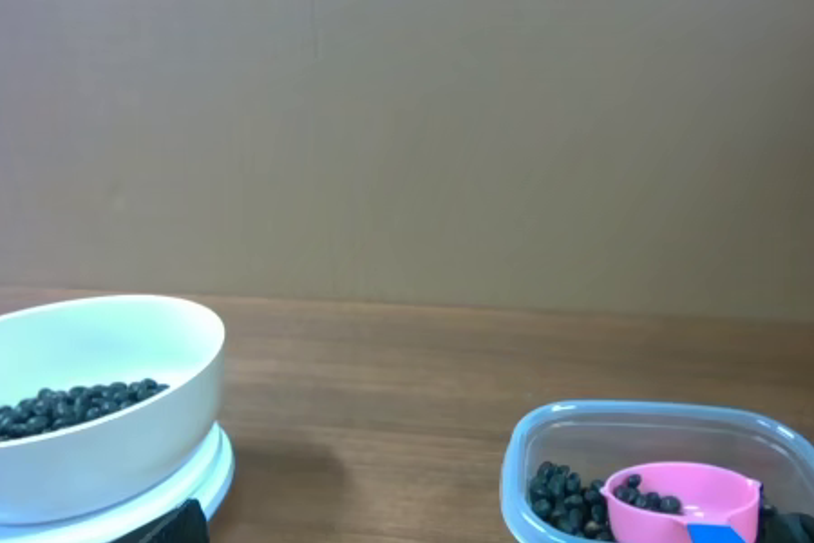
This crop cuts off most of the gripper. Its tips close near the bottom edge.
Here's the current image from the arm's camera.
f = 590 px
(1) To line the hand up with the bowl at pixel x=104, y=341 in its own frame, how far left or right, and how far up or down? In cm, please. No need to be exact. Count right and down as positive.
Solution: [-26, 10]
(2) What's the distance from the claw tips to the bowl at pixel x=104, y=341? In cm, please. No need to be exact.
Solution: 39
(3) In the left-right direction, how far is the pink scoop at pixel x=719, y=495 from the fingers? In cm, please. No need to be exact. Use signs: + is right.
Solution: 12
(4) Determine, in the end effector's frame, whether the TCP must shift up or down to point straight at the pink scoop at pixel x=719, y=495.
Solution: down
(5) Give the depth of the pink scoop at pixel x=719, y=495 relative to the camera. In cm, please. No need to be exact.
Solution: 31
